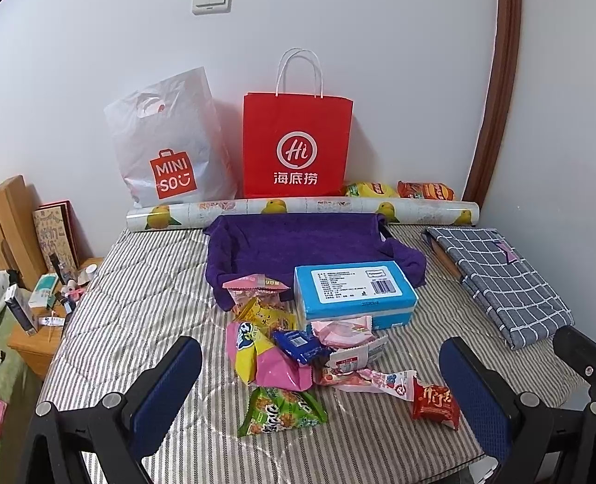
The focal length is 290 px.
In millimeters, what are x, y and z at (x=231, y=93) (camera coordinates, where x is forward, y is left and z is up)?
(596, 162, 349)

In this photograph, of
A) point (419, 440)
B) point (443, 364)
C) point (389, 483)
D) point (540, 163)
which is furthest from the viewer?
point (540, 163)

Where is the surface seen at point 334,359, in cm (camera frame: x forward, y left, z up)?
(27.1, -3.6, -12.0)

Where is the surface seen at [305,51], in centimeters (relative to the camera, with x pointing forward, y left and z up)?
(55.8, -0.9, 44.6)

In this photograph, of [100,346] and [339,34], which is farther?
[339,34]

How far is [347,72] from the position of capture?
59.6 centimetres

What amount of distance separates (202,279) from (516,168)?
0.837m

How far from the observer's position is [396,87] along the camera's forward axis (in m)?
0.625

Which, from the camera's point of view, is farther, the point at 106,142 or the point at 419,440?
the point at 106,142

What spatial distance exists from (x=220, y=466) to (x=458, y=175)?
0.929 m

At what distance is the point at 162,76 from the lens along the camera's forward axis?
54.1 centimetres

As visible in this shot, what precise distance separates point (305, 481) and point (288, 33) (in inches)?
30.66

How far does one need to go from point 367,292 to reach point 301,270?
0.315ft

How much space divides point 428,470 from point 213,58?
0.812m

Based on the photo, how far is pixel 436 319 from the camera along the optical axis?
1.296ft

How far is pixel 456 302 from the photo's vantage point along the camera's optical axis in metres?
0.427

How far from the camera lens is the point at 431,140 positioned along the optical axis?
71.5 cm

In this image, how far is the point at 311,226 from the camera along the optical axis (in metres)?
0.593

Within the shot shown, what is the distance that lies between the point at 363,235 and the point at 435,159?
1.290ft

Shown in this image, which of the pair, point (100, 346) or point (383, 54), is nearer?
point (100, 346)

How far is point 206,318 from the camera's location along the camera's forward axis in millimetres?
381

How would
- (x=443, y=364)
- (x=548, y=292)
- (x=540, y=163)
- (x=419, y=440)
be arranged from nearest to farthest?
(x=443, y=364) → (x=419, y=440) → (x=548, y=292) → (x=540, y=163)

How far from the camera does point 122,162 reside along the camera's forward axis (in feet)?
1.689
